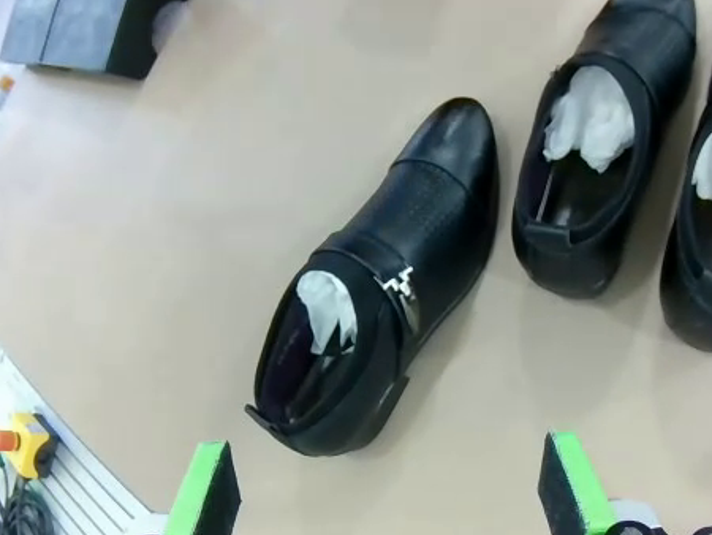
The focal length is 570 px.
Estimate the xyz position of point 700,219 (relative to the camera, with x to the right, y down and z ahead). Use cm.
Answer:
(18.1, -2.7, 26.6)

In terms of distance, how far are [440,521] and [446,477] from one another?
3.2cm

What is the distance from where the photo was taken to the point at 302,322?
35.3 cm

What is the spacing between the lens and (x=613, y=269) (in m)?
0.315

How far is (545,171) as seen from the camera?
0.337 meters

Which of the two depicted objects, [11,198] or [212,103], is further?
[11,198]

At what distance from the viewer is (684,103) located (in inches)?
14.06

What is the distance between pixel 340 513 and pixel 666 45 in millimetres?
403

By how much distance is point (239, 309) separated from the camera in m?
0.496

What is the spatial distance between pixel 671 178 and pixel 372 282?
218 millimetres

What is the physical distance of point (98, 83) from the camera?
0.728 metres

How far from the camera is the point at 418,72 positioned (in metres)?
0.472

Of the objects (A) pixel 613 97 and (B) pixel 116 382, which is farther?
(B) pixel 116 382

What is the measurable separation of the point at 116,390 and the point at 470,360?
1.209 feet

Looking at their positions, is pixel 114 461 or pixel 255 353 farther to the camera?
pixel 114 461

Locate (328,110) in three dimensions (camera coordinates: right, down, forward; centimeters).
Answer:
(-2.6, -14.2, 50.8)

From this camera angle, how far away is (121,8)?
0.604 m

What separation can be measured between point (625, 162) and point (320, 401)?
0.244 metres

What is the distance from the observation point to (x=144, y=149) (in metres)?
0.627

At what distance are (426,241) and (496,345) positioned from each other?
0.290ft

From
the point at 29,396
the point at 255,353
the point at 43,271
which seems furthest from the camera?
the point at 29,396

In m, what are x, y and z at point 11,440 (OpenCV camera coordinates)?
(-0.524, 0.256, 0.736)

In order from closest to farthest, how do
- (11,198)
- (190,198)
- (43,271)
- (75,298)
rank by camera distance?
(190,198)
(75,298)
(43,271)
(11,198)
